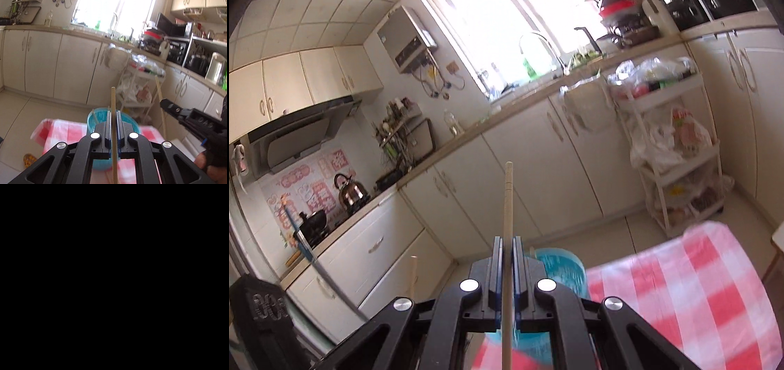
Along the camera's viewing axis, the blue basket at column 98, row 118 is 27.4 cm out.
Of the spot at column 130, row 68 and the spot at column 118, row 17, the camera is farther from the spot at column 118, row 17.
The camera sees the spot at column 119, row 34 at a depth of 136.2 cm.
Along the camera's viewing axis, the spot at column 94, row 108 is 119.6 cm out.
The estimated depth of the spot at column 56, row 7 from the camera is 95.5 cm.
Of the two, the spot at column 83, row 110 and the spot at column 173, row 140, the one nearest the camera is the spot at column 173, row 140.
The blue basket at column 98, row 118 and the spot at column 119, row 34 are 139.6 cm apart.
